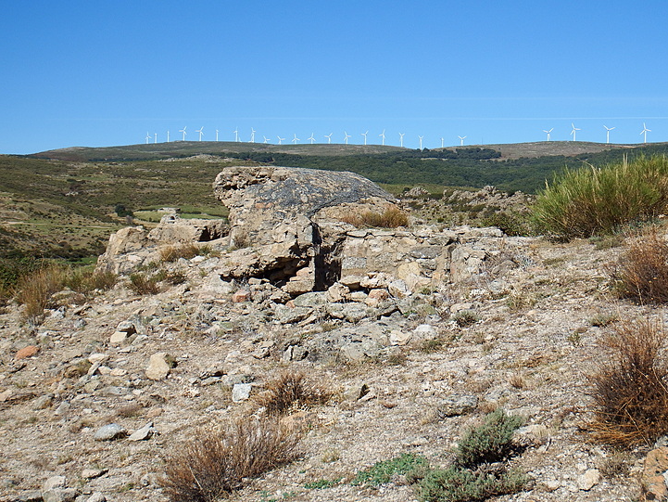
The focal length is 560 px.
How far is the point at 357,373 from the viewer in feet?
16.5

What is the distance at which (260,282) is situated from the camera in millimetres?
8071

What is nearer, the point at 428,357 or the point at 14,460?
the point at 14,460

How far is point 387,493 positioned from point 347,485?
0.27 m

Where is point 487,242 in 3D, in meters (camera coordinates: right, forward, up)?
(2.28, 8.23, 0.12)

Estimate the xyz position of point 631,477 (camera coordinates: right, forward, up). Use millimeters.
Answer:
(1411, 2620, -1073)

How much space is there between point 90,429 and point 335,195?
6.74m

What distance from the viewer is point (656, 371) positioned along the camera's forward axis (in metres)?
3.05

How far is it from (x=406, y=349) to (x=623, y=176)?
4624 mm

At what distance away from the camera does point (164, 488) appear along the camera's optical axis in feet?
11.4

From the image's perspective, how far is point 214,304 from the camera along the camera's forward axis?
7.40 metres

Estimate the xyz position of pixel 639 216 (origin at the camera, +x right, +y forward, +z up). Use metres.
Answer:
(4.18, 7.58, 0.47)

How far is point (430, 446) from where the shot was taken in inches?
136

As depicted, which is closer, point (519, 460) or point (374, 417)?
point (519, 460)

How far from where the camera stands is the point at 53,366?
20.7ft

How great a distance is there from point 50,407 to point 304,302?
10.6 ft

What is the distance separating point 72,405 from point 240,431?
2.39m

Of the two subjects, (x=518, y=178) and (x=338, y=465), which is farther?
(x=518, y=178)

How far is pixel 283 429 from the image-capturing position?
13.0 feet

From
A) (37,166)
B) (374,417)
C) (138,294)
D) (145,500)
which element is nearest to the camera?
(145,500)

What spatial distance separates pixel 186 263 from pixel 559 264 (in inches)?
222

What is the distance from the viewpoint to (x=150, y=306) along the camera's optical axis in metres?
7.65

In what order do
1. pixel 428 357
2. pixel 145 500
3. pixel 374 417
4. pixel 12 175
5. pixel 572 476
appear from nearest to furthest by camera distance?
pixel 572 476, pixel 145 500, pixel 374 417, pixel 428 357, pixel 12 175
